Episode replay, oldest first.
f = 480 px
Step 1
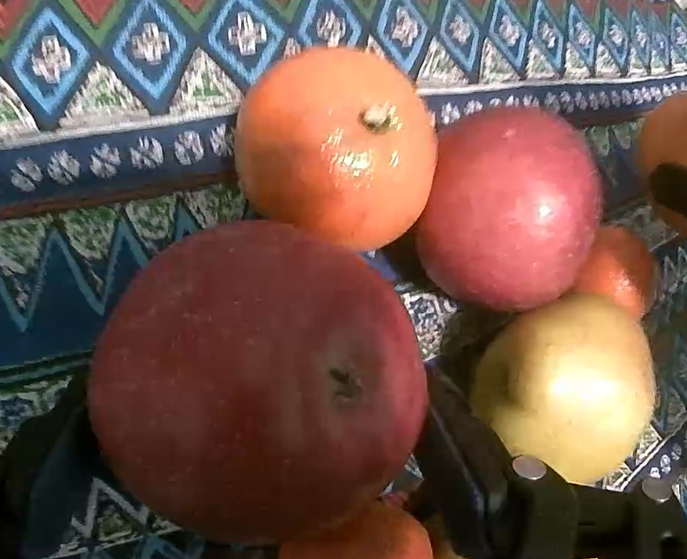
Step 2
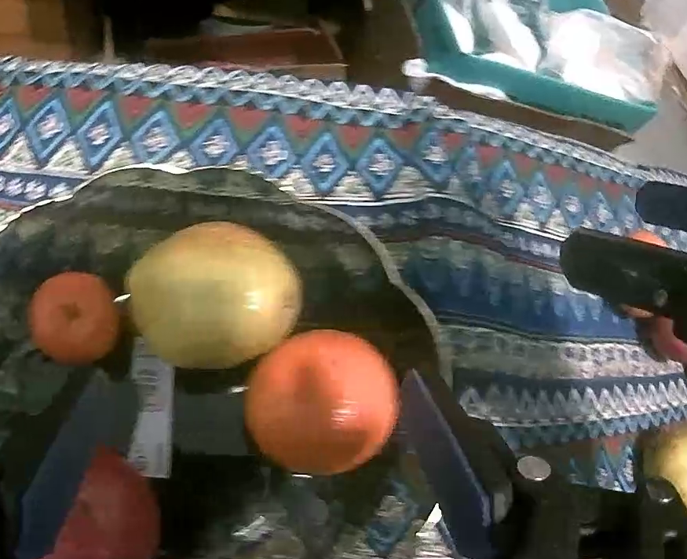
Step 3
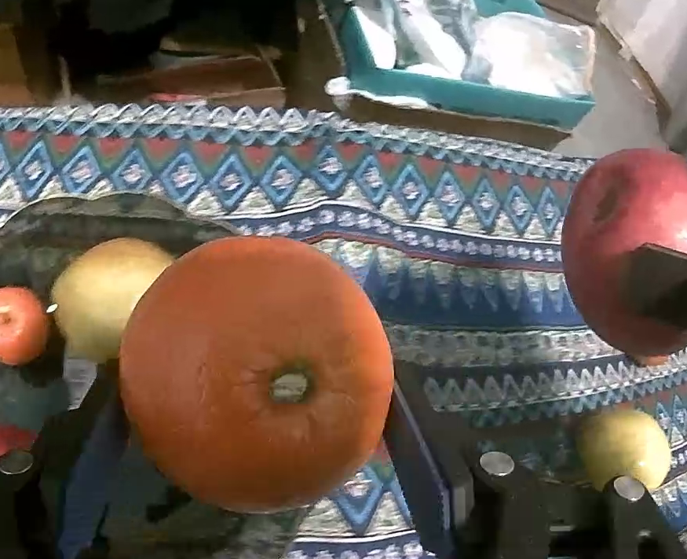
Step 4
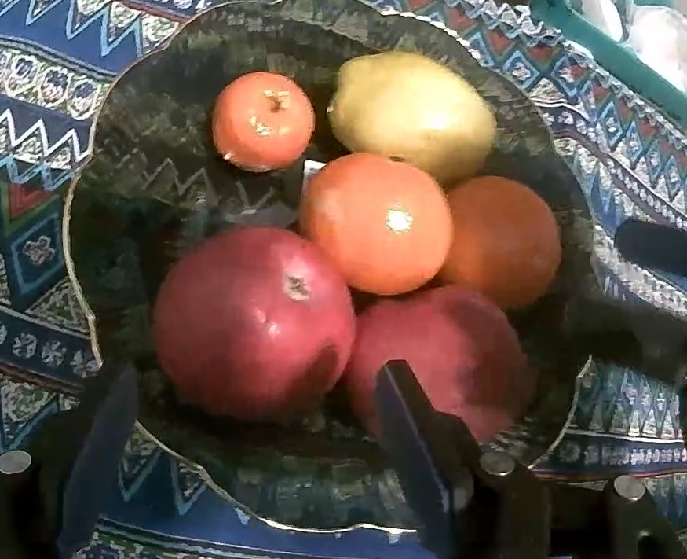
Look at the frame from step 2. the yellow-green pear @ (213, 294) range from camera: 0.196 metres
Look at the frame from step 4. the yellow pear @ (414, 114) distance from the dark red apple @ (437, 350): 0.101 metres
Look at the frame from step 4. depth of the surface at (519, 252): 0.205 metres
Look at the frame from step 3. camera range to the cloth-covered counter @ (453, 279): 0.347 metres
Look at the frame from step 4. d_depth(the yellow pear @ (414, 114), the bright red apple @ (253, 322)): 0.056 metres
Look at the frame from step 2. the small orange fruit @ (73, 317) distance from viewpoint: 0.192 metres
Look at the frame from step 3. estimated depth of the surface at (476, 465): 0.083 metres
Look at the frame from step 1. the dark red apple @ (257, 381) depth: 0.072 metres
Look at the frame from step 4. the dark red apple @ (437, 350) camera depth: 0.168 metres
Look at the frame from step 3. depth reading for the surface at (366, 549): 0.225 metres
